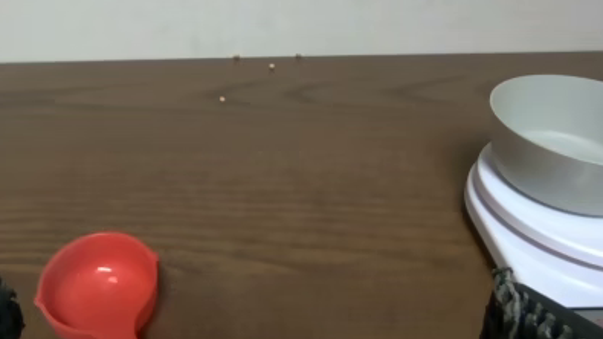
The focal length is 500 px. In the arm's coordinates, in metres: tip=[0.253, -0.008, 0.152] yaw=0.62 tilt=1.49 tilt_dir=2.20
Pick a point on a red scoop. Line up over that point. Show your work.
Red scoop: at (99, 278)
Where the gripper would land: below the image
Gap right in the image: about -0.096 m
Gap up in the image: about 0.144 m
Image right, in the arm's axes = (cos(yaw), sin(yaw)) = (cos(0.62), sin(0.62)) = (0.814, 0.581)
Image up, in the arm's axes = (-sin(yaw), cos(yaw)) = (-0.581, 0.814)
Move = gap right * image right + gap up * image up = -0.096 * (0.814, 0.581) + 0.144 * (-0.581, 0.814) = (-0.162, 0.061) m
New position = tip + move = (0.253, -0.008) + (-0.162, 0.061) = (0.091, 0.053) m
Distance to move = sqrt((-0.162)^2 + 0.061^2) = 0.173 m
Lined up before the move (within 0.02 m)? 0.173 >= 0.02, so no
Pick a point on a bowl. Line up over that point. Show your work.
Bowl: at (594, 145)
Where the gripper would land: below the image
Gap right in the image: about 0.243 m
Gap up in the image: about 0.238 m
Image right, in the arm's axes = (cos(yaw), sin(yaw)) = (cos(0.62), sin(0.62)) = (0.814, 0.581)
Image up, in the arm's axes = (-sin(yaw), cos(yaw)) = (-0.581, 0.814)
Move = gap right * image right + gap up * image up = 0.243 * (0.814, 0.581) + 0.238 * (-0.581, 0.814) = (0.060, 0.335) m
New position = tip + move = (0.253, -0.008) + (0.060, 0.335) = (0.313, 0.327) m
Distance to move = sqrt(0.060^2 + 0.335^2) = 0.340 m
Lined up before the move (within 0.02 m)? 0.340 >= 0.02, so no
